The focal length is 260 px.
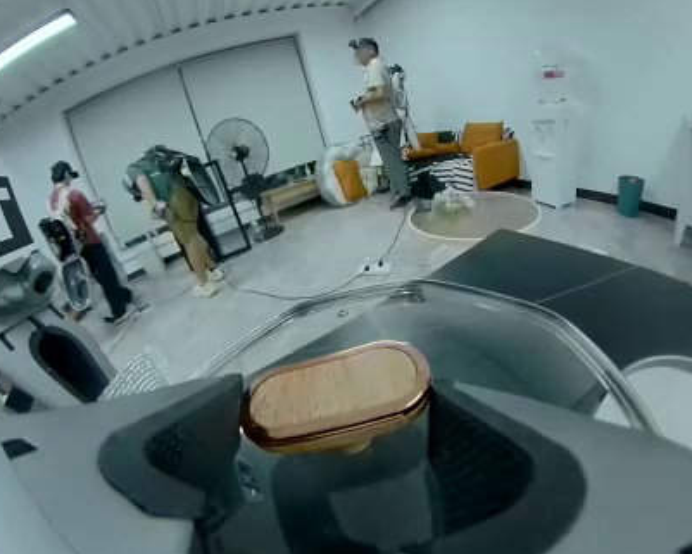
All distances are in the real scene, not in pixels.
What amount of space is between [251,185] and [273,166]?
71.7 cm

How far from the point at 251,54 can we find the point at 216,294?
330.1cm

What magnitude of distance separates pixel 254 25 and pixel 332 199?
2703 mm

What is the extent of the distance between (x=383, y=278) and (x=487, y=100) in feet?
7.668

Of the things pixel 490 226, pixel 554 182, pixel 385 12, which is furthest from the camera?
pixel 385 12

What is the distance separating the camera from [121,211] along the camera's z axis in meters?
2.838

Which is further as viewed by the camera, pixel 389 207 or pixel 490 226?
pixel 389 207

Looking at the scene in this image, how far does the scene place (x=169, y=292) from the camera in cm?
234.4

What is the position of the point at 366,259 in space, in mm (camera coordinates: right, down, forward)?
(160, -131, 1991)

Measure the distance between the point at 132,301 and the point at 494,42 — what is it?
468.8 centimetres

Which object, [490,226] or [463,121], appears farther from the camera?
[463,121]

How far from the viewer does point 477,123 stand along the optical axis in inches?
95.24

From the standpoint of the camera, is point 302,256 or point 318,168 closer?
point 302,256

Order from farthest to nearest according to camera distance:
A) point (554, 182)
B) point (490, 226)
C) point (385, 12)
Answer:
point (385, 12)
point (554, 182)
point (490, 226)

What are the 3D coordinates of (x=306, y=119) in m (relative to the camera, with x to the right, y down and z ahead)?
(-0.589, -2.359, 3.464)

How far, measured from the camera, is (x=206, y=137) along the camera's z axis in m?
2.990

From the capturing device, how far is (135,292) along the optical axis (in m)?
2.583

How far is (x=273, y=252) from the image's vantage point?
2555 mm

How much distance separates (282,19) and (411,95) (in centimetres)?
214.3

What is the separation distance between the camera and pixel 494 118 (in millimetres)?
2289

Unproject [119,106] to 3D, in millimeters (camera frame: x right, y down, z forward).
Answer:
(-2988, -2195, 2296)

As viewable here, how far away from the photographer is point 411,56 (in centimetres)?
266.3

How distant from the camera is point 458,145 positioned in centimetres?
274.1
